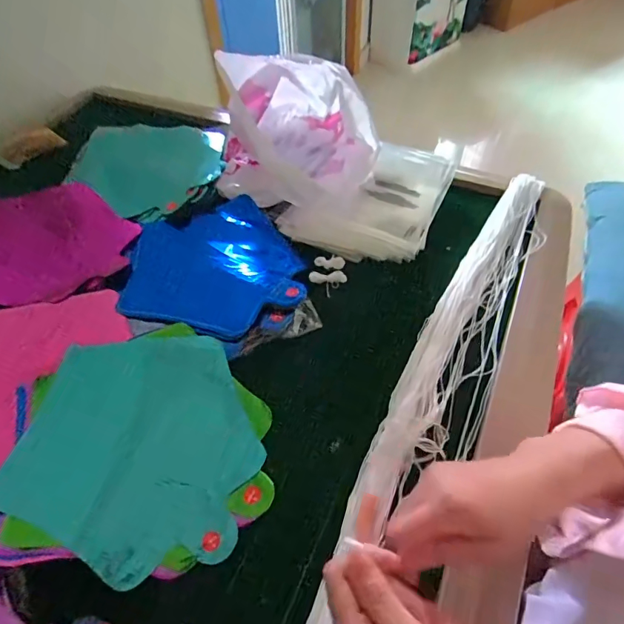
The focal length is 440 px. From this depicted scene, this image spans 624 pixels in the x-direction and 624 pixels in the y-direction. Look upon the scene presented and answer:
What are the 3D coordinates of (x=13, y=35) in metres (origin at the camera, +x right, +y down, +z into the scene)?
(-1.102, -1.022, 1.610)

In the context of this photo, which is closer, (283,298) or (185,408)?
(185,408)

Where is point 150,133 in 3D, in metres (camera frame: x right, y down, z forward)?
(-0.290, -0.322, 0.785)

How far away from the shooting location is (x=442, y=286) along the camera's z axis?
56.6 cm

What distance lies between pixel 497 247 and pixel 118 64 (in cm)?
178.5

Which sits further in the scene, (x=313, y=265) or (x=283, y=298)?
(x=313, y=265)

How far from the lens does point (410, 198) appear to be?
627mm

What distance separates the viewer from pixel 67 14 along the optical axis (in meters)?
1.548

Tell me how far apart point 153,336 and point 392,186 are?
15.40 inches

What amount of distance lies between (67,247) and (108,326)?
0.538 ft

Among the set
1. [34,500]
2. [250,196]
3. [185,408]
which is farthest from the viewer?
[250,196]

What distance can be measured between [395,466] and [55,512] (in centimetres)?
29.8

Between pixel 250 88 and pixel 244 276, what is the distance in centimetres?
28.3

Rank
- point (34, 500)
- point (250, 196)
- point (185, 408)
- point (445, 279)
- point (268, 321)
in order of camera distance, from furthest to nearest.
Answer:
point (250, 196)
point (445, 279)
point (268, 321)
point (185, 408)
point (34, 500)

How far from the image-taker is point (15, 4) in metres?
1.509

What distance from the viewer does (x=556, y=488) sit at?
0.291 meters

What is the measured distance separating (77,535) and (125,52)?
1.862 meters

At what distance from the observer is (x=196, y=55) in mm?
1656

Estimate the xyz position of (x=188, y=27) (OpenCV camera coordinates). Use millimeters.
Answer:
(-438, -1011, 1546)

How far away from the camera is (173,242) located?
0.605 metres

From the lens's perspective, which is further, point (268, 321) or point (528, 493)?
point (268, 321)

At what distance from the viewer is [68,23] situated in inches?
62.09

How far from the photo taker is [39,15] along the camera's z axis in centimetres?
154.7
